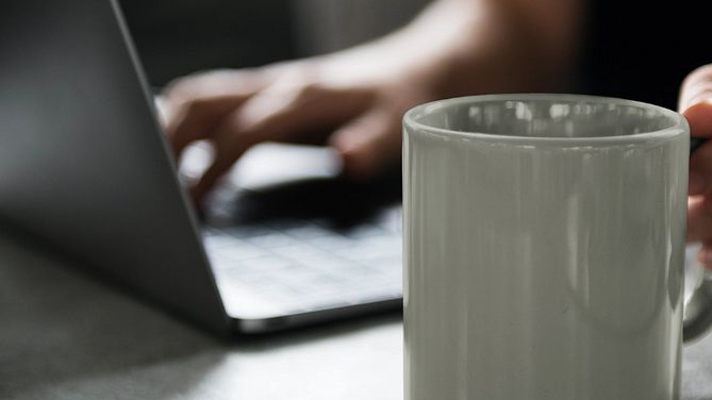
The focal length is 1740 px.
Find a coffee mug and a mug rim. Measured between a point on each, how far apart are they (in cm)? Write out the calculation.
Coffee mug: at (547, 277), depth ≈ 48.7 cm
Mug rim: at (542, 139), depth ≈ 48.3 cm
Offset across the image ≈ 3.8 cm
Depth offset = 48.7 − 48.3 = 0.4 cm
Distance = √(offset across the image² + depth offset²) = √(3.8² + 0.4²) = 3.8 cm
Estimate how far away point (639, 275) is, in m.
0.497
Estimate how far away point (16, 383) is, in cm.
57.4
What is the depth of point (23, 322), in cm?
63.9
